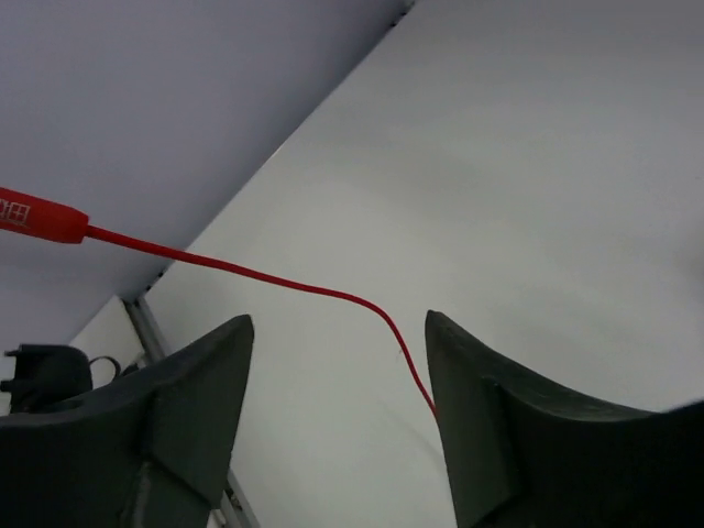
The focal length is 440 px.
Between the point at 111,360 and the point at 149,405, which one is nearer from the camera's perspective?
the point at 149,405

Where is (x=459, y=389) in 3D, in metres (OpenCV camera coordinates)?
(0.025, 0.030, 0.105)

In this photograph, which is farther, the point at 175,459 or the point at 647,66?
the point at 647,66

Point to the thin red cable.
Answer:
(275, 281)

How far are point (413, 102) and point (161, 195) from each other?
41.4cm

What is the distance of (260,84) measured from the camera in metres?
0.709

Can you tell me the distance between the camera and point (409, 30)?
0.697m

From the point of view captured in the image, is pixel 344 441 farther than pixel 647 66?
No

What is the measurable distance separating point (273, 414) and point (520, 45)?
0.513m

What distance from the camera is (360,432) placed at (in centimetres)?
35.9

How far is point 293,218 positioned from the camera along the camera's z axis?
57.5 cm

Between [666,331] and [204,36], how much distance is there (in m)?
0.672

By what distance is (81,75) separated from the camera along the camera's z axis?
0.570 metres

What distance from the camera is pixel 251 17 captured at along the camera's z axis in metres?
0.661

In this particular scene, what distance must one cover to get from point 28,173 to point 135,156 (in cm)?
13.6

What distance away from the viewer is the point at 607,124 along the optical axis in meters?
0.399

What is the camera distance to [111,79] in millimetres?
591

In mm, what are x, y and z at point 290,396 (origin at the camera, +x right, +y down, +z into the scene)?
(-60, 124, 416)
